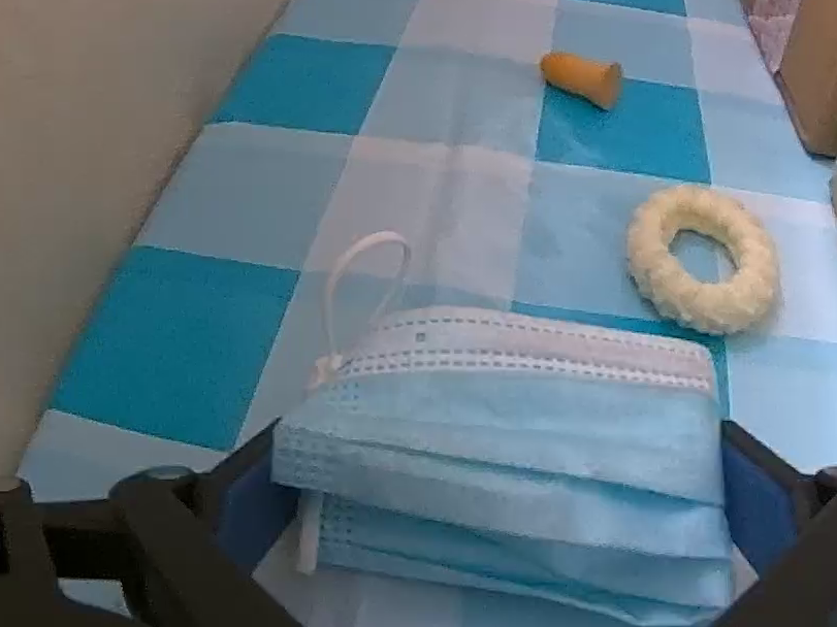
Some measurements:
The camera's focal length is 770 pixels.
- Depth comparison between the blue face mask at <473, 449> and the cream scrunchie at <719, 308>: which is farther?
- The cream scrunchie
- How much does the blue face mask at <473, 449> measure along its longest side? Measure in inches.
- 2.9 inches
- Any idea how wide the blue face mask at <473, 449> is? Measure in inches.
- 1.9 inches
